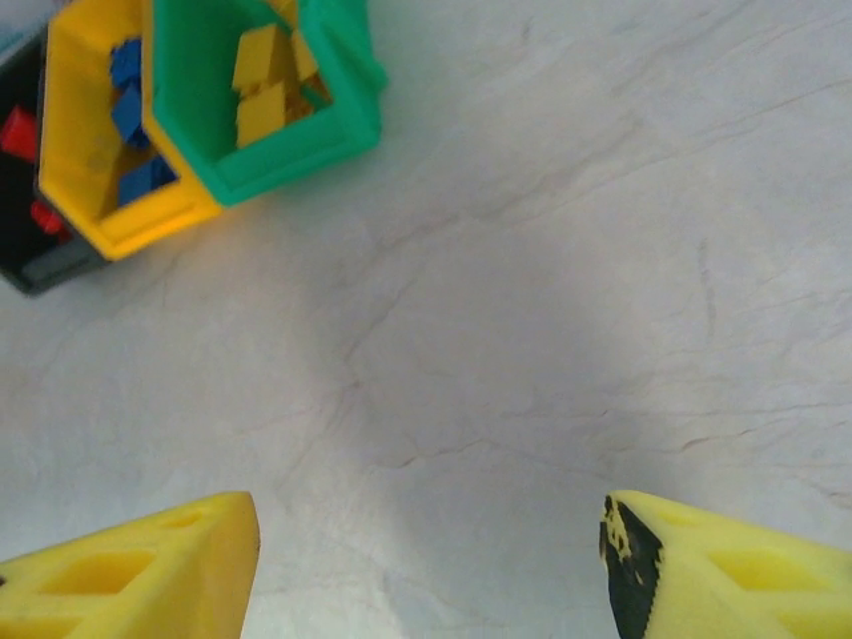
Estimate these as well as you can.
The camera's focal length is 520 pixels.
Say the yellow lego at column 264, row 65 is blown rightward. Does it drift toward the middle or the edge of the image?
the middle
Which side edge, right or left, would the yellow lego at column 264, row 65 leave the frame through if it took the longest horizontal path out?
right
